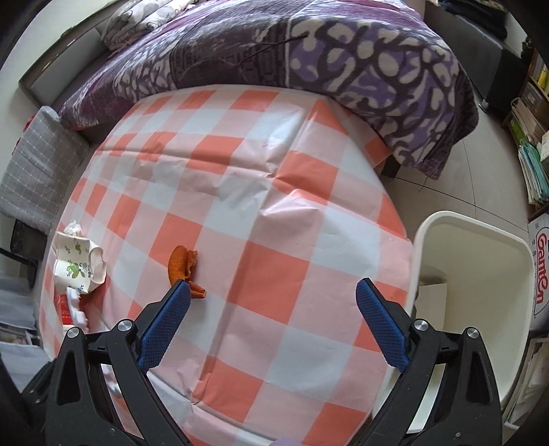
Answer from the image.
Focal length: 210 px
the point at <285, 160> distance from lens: 215 millimeters.
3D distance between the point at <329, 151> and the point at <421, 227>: 128 millimeters.
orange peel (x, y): <182, 266>
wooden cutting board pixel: Not in the image.
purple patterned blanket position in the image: <309, 55>
